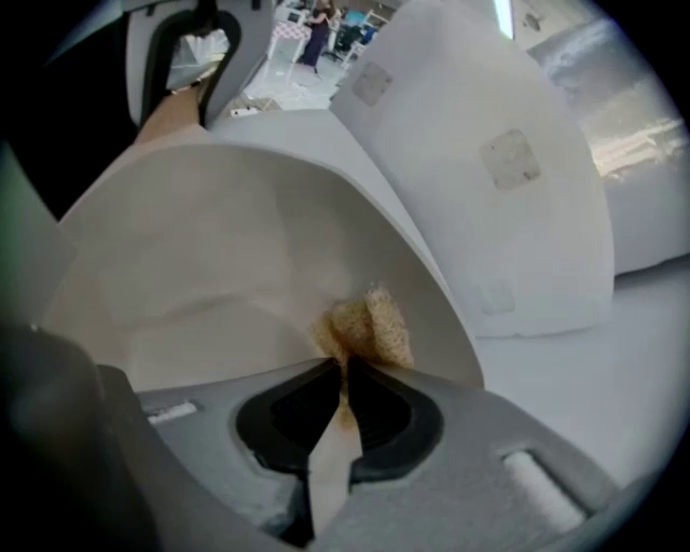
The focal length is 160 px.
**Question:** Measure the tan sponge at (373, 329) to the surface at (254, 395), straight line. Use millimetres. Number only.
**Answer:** 83

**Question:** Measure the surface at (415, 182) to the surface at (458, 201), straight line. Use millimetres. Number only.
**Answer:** 66

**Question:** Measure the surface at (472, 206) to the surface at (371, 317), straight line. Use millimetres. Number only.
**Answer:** 198

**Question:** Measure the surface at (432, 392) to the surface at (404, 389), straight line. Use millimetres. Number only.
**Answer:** 12

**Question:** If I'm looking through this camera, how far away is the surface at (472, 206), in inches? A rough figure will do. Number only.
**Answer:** 7

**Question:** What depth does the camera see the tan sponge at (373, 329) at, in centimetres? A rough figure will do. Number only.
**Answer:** 11

